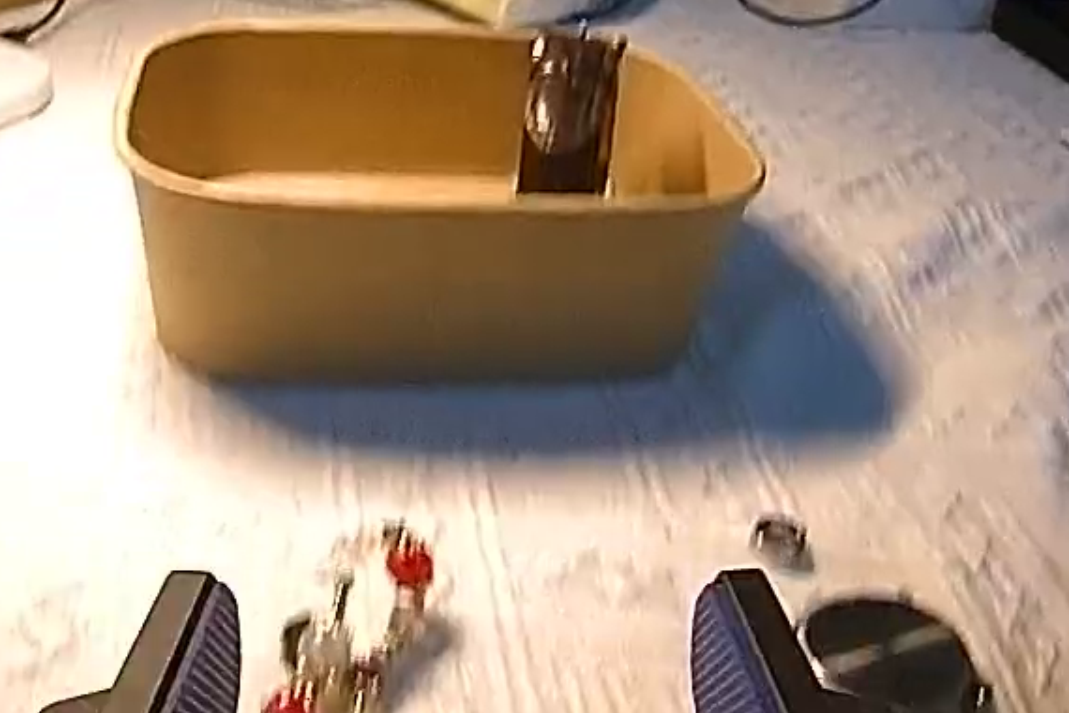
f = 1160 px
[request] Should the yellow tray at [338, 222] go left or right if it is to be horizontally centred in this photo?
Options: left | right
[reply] right
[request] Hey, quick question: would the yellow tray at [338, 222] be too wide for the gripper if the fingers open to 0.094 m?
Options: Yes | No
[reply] Yes
